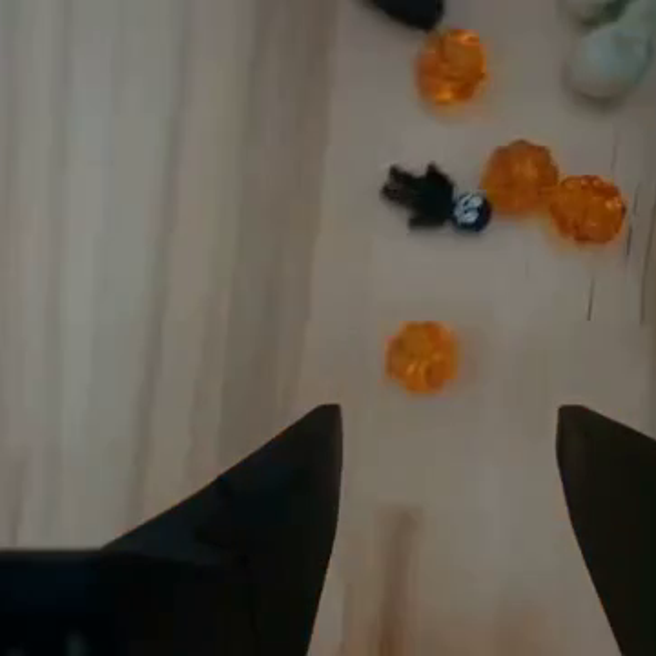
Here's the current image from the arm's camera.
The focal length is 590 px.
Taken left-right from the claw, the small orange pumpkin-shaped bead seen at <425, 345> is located 0.006 m to the left.
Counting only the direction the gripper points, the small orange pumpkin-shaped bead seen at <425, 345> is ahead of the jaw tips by 0.073 m.
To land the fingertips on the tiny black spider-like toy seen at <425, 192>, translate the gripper 0.006 m to the left, 0.034 m up and 0.091 m forward.
